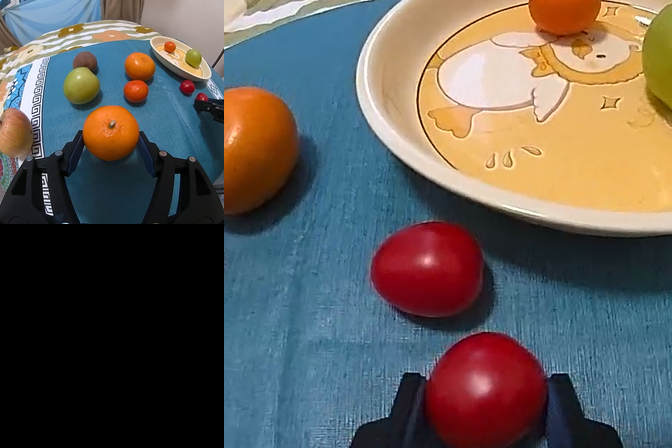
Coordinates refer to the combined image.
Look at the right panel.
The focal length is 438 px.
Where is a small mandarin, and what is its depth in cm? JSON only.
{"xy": [563, 2], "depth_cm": 17.6}
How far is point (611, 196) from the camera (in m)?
0.149
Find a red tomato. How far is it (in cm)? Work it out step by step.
Location: (484, 400)
Edges: (433, 429), (536, 360)
Span in the image = √((536 − 433)² + (429 − 360)²) = 124 px
Actual span ≈ 3.2 cm
Distance = focal length × actual span / span in the image = 438 × 3.2 / 124 = 11.3 cm
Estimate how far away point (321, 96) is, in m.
0.209
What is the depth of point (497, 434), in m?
0.105
